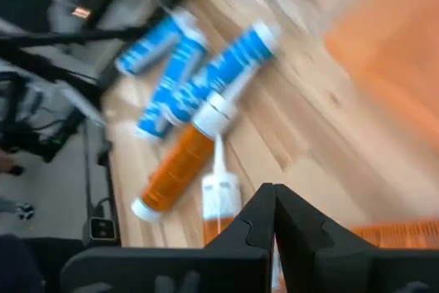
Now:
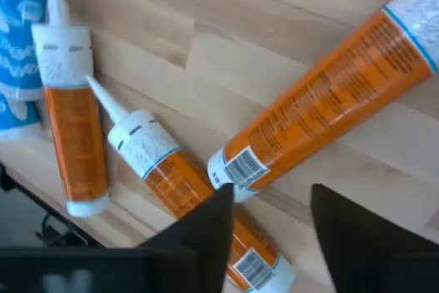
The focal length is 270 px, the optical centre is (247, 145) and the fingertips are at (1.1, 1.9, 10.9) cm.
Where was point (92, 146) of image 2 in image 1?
[184, 175]
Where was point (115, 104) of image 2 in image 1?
[221, 161]
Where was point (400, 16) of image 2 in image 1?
out of view
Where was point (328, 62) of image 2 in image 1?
[386, 227]
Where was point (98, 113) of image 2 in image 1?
[206, 158]
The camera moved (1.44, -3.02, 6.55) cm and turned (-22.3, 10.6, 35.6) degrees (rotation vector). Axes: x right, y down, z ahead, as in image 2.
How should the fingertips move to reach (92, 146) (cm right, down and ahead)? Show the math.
Match in image 1: (184, 175)
Lens distortion: small
Corrected for the turn = (184, 175) rotated by (22.3, -10.6, -35.6) degrees = (130, 123)
Disparity in x = 130 - 92 = 38 px
Pixels from centre = 130 - 247 = -117 px
Depth = (focal length * move right - pixels from centre * move ahead) / disparity = (270 * 1.44 - (-117) * 6.55) / 38 = (388.8 - (-766.35)) / 38 = 1155.15 / 38 = 30.4 cm
Right of the camera: about -17.6 cm
Down from the camera: about 0.1 cm
From the fingertips = (right, down, depth) - fingertips = (-17.6, 0.1, 30.4) - (1.1, 1.9, 10.9) = (-18.7, -1.8, 19.5) cm
Between the fingers? no
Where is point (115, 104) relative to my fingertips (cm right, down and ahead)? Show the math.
Match in image 1: (221, 161)
Lens distortion: small
Corrected for the turn = (221, 161) rotated by (22.3, -10.6, -35.6) degrees = (152, 88)
Disparity in x = 152 - 115 = 37 px
Pixels from centre = 152 - 247 = -95 px
Depth = (focal length * move right - pixels from centre * move ahead) / disparity = (270 * 1.44 - (-95) * 6.55) / 37 = (388.8 - (-622.25)) / 37 = 1011.05 / 37 = 27.3 cm
Right of the camera: about -13.5 cm
Down from the camera: about -4.1 cm
From the fingertips = (right, down, depth) - fingertips = (-13.5, -4.1, 27.3) - (1.1, 1.9, 10.9) = (-14.6, -6.0, 16.4) cm
Between the fingers? no
